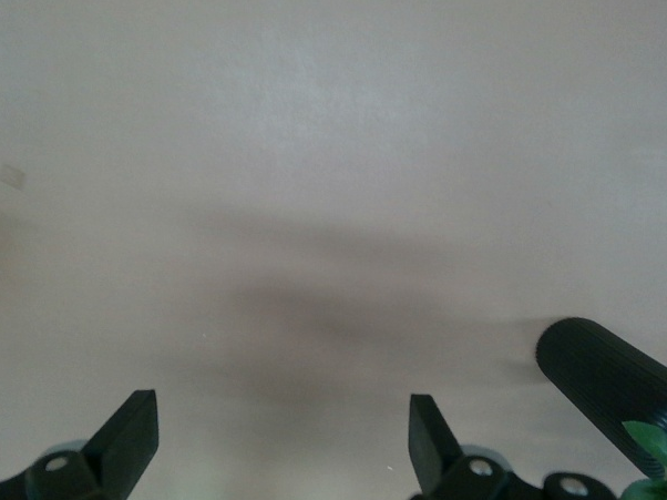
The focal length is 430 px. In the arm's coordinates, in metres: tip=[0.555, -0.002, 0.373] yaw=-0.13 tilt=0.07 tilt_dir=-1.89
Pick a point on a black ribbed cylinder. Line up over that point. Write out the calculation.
Black ribbed cylinder: at (601, 377)
Going straight down, the gripper lands at: (307, 238)
Offset right in the picture ≈ 0.312 m
Offset up in the picture ≈ -0.136 m
Picture right, in the arm's axes = (cos(yaw), sin(yaw)) = (cos(-0.13), sin(-0.13)) = (0.992, -0.130)
Picture up, in the arm's axes = (-sin(yaw), cos(yaw)) = (0.130, 0.992)
Move = offset right * picture right + offset up * picture up = 0.312 * (0.992, -0.130) + (-0.136) * (0.130, 0.992) = (0.292, -0.175) m
Target = tip + move = (0.555, -0.002) + (0.292, -0.175) = (0.847, -0.177) m
Length of the move = sqrt(0.292^2 + (-0.175)^2) = 0.340 m
Already lined up (within 0.02 m)? 0.340 >= 0.02, so no
